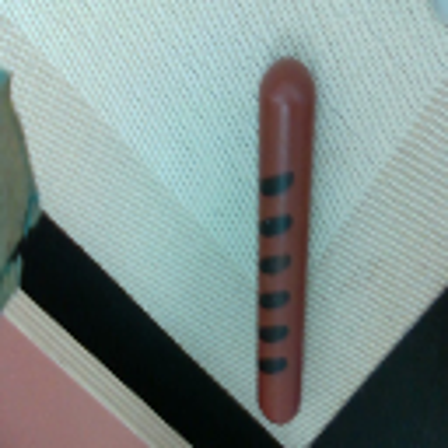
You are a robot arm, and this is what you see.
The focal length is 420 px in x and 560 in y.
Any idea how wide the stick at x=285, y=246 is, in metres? approx. 0.016 m
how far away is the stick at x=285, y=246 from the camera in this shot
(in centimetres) approx. 15.2 cm
